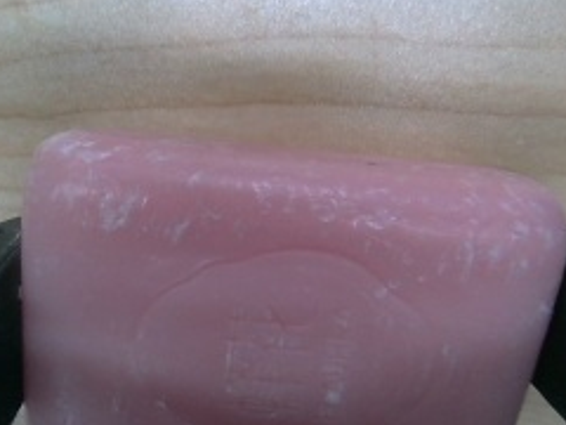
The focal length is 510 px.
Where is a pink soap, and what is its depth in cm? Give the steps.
Position in the image: (288, 301)
Opposite edges: (23, 295), (538, 343)
Size in pixels = √((538 - 23)² + (343 - 295)²) = 517 px
Actual size ≈ 7.0 cm
Depth = focal length · actual size / size in pixels = 510 · 7.0 / 517 = 6.9 cm
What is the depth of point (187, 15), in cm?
8.8
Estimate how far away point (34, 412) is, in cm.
7.5
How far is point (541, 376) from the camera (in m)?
0.080
